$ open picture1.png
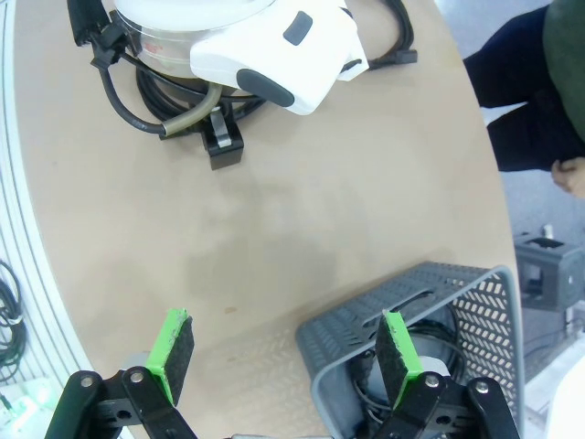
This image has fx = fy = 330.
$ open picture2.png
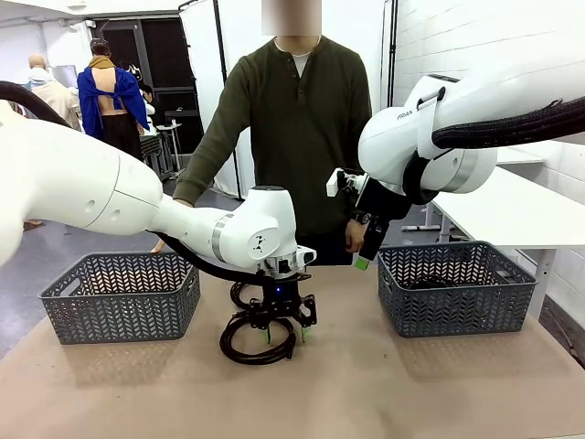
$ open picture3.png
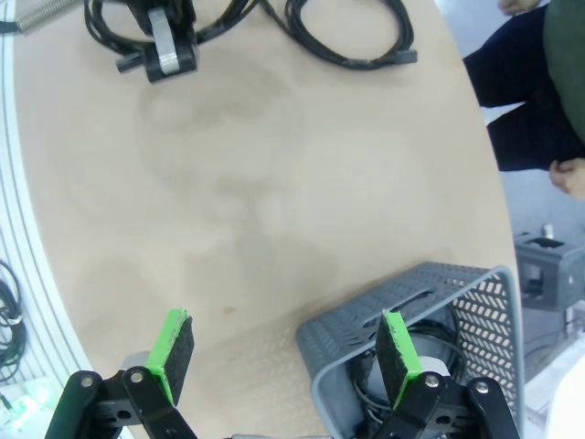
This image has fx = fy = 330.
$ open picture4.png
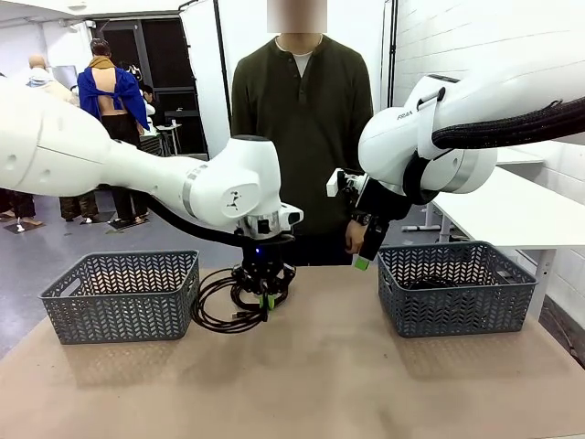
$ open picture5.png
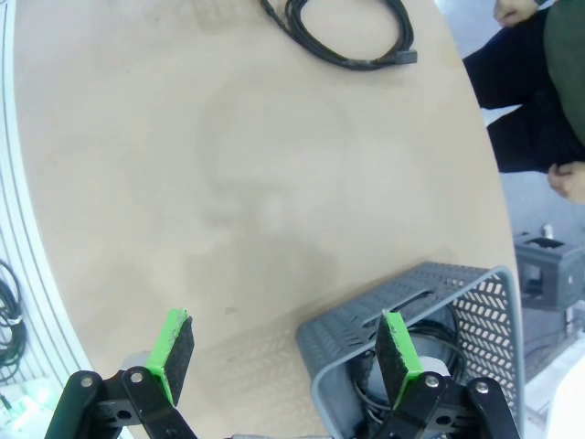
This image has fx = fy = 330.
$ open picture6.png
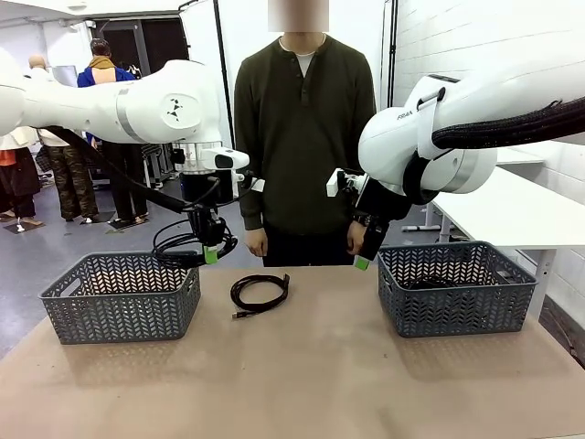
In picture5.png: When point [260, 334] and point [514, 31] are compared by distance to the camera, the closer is point [260, 334].
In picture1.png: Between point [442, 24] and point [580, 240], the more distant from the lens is point [580, 240].
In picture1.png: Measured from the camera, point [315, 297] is 14.6 inches away.
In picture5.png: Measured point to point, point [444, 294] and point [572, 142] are 20.0 inches apart.
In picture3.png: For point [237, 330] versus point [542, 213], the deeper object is point [542, 213].
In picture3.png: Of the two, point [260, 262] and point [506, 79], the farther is point [506, 79].
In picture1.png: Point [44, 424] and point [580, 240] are 102.2 inches apart.
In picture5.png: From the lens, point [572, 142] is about 18.4 inches away.
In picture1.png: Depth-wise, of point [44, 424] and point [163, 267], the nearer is point [163, 267].
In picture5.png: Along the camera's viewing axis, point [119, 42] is 12.4 inches out.
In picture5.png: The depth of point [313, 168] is 14.3 inches.
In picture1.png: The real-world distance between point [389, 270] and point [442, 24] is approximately 14.3 inches.
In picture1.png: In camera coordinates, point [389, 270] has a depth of 15.2 inches.
